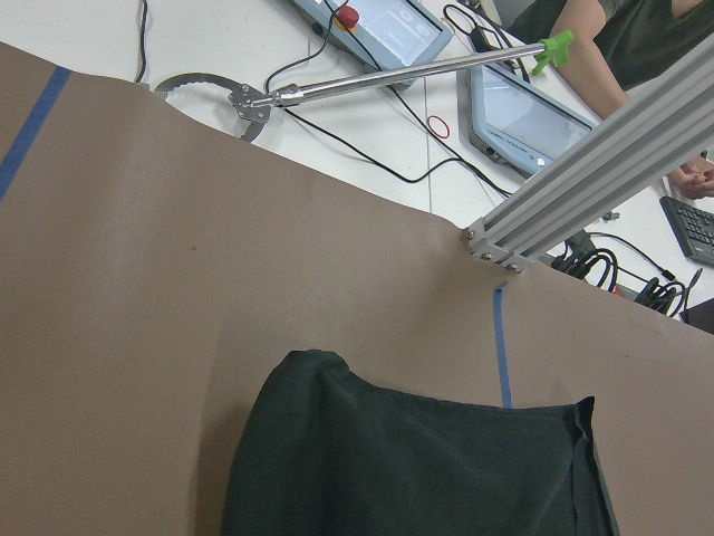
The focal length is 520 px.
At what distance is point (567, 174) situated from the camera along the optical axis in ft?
1.357

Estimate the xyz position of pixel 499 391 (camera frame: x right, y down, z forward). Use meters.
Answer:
(0.120, 0.102, 0.440)

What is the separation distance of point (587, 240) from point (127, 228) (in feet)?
2.229

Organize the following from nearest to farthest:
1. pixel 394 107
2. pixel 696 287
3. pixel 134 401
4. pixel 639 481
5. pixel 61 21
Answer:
pixel 134 401, pixel 639 481, pixel 61 21, pixel 394 107, pixel 696 287

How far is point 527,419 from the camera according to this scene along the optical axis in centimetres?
43.8

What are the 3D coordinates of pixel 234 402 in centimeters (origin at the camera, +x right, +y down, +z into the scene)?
(-7.7, 8.2, 32.4)

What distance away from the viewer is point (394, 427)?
0.368m

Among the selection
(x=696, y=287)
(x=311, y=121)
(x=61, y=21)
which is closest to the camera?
(x=61, y=21)

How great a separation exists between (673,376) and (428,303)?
33.8 cm

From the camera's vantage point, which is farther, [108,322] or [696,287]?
[696,287]

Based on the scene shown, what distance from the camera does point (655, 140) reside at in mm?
370

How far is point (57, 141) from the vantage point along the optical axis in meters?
0.345

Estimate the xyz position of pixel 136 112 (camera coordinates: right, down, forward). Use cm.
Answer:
(-16.5, -11.8, 38.7)

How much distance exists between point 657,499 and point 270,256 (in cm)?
41.7

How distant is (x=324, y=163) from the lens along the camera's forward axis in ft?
2.040

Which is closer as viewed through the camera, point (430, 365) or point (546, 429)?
point (430, 365)

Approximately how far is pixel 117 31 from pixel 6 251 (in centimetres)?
36.5

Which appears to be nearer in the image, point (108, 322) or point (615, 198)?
point (108, 322)

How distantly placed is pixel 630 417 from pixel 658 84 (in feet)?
1.052

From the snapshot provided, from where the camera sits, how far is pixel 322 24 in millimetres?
714

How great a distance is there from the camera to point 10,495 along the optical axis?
9.75 inches

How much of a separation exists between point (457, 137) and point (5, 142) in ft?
2.000

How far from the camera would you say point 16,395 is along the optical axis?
268 millimetres
